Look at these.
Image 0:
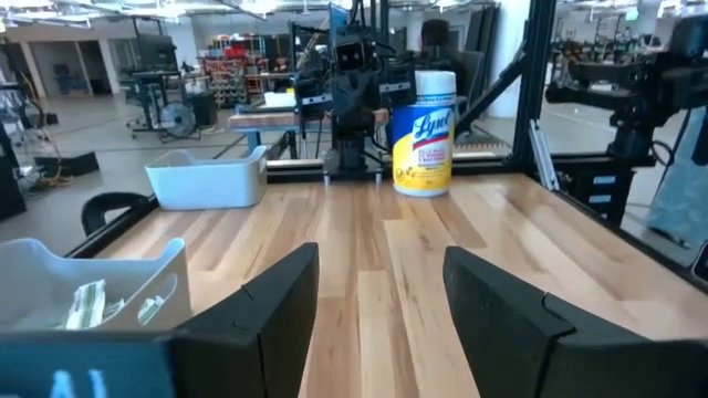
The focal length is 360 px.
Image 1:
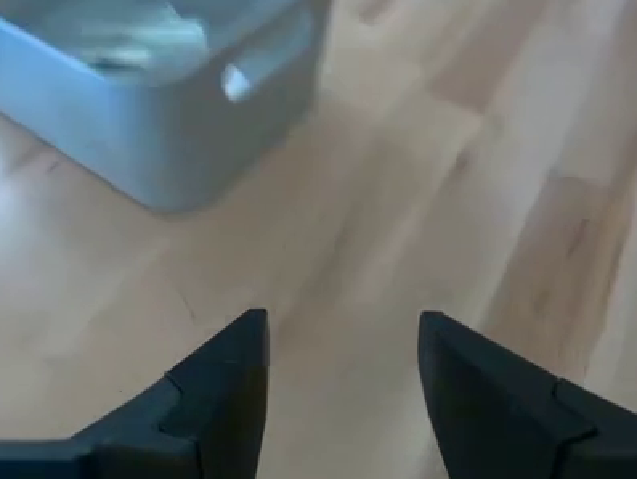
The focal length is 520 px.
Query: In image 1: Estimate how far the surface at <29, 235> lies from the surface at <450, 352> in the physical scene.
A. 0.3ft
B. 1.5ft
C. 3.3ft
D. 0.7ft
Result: D
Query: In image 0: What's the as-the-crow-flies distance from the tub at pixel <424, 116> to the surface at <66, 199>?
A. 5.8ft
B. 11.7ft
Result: B
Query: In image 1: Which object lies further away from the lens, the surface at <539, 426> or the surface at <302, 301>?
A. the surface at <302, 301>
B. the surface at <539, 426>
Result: A
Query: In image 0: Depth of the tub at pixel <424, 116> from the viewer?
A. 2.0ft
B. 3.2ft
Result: A
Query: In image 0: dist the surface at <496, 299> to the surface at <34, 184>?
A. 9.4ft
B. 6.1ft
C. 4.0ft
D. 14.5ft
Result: D
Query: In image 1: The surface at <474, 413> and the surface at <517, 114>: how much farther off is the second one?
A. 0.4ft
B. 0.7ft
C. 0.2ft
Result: B
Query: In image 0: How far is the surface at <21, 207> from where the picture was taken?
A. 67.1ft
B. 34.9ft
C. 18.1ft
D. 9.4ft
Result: D
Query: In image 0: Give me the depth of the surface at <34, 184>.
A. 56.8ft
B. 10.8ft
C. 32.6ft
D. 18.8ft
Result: B
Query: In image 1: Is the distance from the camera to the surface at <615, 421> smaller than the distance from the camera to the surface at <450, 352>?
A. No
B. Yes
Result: B
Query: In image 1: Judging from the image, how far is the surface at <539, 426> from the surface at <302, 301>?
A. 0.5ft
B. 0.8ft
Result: A
